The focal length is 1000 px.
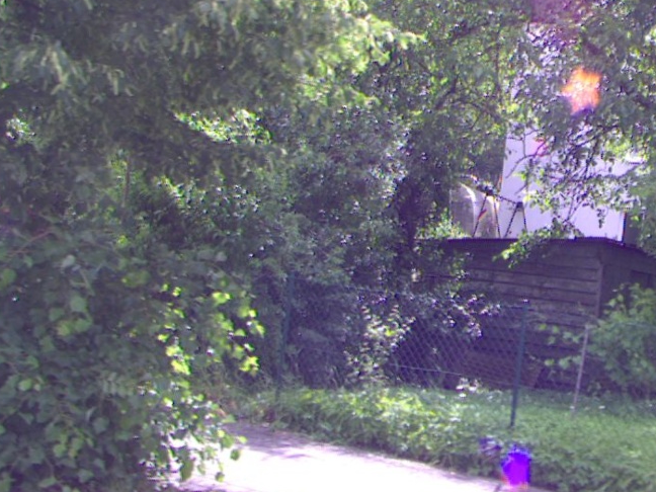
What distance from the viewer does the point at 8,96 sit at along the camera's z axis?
5.66 meters

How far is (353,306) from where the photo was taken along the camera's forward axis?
1099 centimetres

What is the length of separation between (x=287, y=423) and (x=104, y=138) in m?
3.57

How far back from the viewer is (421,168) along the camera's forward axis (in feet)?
41.1

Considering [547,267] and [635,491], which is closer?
[635,491]

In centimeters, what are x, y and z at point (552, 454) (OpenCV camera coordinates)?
(167, 149, 722)

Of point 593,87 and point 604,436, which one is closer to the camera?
point 604,436

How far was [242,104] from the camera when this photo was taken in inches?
217

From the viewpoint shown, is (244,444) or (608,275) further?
(608,275)

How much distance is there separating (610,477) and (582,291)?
8.03 m

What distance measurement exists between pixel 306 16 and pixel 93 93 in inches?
44.7

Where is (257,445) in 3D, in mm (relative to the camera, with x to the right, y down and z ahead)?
(-510, 1476, 7774)

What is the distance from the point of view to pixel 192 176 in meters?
5.90

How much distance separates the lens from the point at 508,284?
50.6 feet

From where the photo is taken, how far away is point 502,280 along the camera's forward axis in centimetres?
1548

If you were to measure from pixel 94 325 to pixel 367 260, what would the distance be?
349 inches

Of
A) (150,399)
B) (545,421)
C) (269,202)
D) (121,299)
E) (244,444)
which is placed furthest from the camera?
(269,202)

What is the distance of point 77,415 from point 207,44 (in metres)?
1.90

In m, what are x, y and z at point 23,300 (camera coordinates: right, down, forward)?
(-1.51, 0.28, 5.47)

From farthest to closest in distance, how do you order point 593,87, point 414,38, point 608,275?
1. point 608,275
2. point 593,87
3. point 414,38

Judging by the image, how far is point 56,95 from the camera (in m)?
5.43

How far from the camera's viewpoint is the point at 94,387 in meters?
5.37

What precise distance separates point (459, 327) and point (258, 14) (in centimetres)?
890
